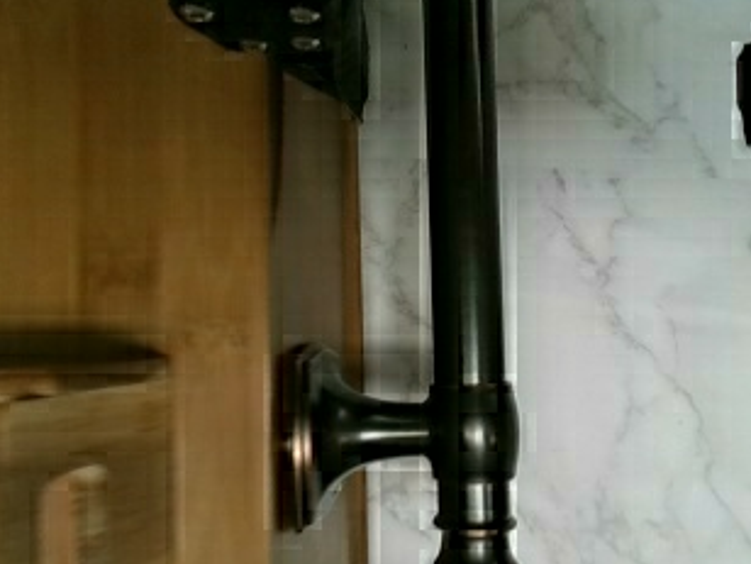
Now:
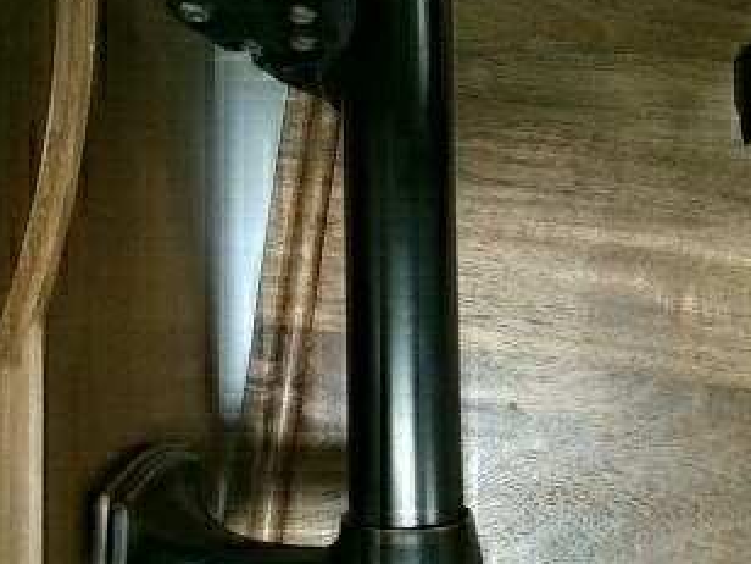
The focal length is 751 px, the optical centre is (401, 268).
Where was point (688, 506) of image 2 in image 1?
out of view
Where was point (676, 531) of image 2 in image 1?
out of view
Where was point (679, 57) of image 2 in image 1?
out of view
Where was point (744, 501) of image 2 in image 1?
out of view
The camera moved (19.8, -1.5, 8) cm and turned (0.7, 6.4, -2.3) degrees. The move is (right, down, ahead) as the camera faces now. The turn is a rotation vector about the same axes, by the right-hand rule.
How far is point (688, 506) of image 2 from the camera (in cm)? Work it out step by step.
In image 1: out of view, so can't triangulate
Depth by eye ≈ 20.2 cm
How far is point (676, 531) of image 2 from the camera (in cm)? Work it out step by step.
In image 1: out of view, so can't triangulate
Depth by eye ≈ 20.2 cm
